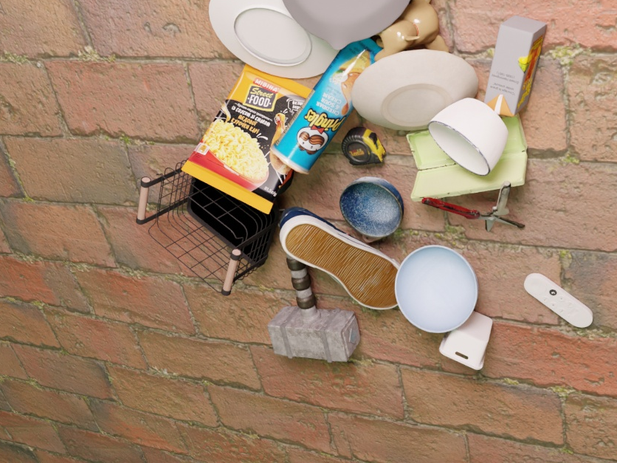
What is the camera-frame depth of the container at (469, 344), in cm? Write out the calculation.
Opposite edges: (479, 313), (457, 362)
Real size across the line of sight ~ 9.7 cm
Apparent size = sqrt((479 - 457)**2 + (362 - 313)**2) = 54 px
Focal length ~ 680 px
Distance = focal length * real size / apparent size = 680 * 9.7 / 54 = 122.1 cm
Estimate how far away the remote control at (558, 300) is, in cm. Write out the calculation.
Opposite edges: (526, 276), (591, 324)
Real size across the line of sight ~ 14.1 cm
Apparent size = sqrt((591 - 526)**2 + (324 - 276)**2) = 81 px
Distance = focal length * real size / apparent size = 680 * 14.1 / 81 = 118.4 cm
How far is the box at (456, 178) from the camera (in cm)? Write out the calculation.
Opposite edges: (415, 165), (526, 147)
Real size across the line of sight ~ 17.7 cm
Apparent size = sqrt((526 - 415)**2 + (165 - 147)**2) = 112 px
Distance = focal length * real size / apparent size = 680 * 17.7 / 112 = 107.5 cm
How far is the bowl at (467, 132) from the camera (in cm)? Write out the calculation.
Opposite edges: (437, 113), (498, 160)
Real size across the line of sight ~ 11.2 cm
Apparent size = sqrt((498 - 437)**2 + (160 - 113)**2) = 77 px
Distance = focal length * real size / apparent size = 680 * 11.2 / 77 = 98.9 cm
